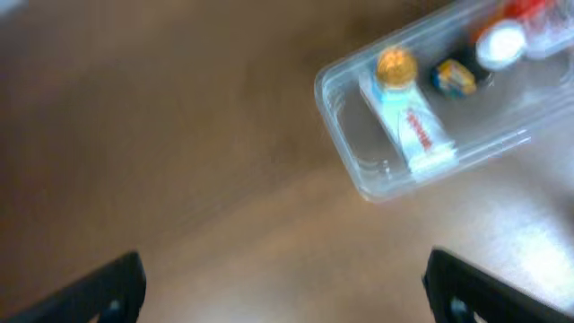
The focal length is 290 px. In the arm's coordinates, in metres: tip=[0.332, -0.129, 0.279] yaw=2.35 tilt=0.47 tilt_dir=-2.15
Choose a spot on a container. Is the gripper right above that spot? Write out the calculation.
Container: at (491, 119)
Going straight down, the gripper lands at: (310, 188)
Offset right in the picture ≈ 0.224 m
Offset up in the picture ≈ 0.089 m
Picture right, in the arm's axes = (cos(yaw), sin(yaw)) = (cos(2.35), sin(2.35)) = (-0.703, 0.711)
Picture up, in the arm's axes = (-sin(yaw), cos(yaw)) = (-0.711, -0.703)
Move = offset right * picture right + offset up * picture up = 0.224 * (-0.703, 0.711) + 0.089 * (-0.711, -0.703) = (-0.221, 0.097) m
New position = tip + move = (0.332, -0.129) + (-0.221, 0.097) = (0.111, -0.032) m
Length of the move = sqrt((-0.221)^2 + 0.097^2) = 0.241 m
Lined up (within 0.02 m)? 0.241 >= 0.02, so no
